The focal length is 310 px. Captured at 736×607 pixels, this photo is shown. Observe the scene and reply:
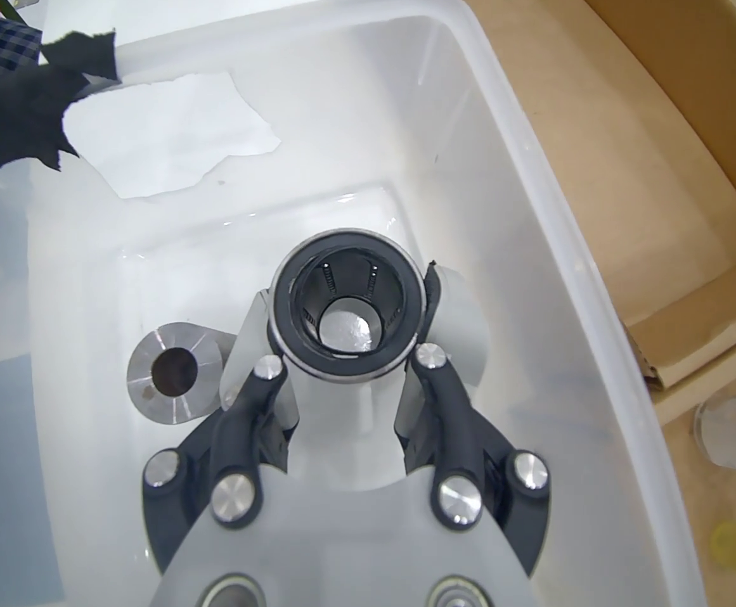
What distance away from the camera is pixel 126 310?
0.17 meters

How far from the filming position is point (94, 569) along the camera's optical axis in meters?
0.14

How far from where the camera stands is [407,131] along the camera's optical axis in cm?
14.4

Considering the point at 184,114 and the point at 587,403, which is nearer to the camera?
the point at 587,403

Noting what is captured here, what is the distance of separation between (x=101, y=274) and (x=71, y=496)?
0.12m

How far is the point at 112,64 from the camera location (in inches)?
3.24

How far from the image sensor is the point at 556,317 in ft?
0.27

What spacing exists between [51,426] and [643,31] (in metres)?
0.47

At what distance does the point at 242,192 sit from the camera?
0.16 m

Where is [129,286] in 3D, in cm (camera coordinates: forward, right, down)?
(16.8, -14.0, -1.0)

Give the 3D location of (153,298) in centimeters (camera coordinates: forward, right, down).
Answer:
(16.8, -12.4, -0.3)

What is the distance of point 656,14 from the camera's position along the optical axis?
18.7 cm

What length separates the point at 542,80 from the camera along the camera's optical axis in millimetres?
203

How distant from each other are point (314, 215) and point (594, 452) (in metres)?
0.17

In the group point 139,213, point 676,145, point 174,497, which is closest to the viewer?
point 174,497

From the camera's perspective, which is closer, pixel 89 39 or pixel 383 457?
pixel 89 39

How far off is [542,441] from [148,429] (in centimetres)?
18.4

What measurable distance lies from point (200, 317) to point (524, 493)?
0.548 feet

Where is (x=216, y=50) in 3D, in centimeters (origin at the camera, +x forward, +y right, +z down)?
(8.8, -4.9, -8.2)

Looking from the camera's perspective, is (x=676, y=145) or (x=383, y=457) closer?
(x=383, y=457)

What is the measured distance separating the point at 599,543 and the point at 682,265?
18.5cm

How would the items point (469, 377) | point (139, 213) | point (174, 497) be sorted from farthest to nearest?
1. point (139, 213)
2. point (469, 377)
3. point (174, 497)

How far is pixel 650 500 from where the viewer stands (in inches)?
2.61
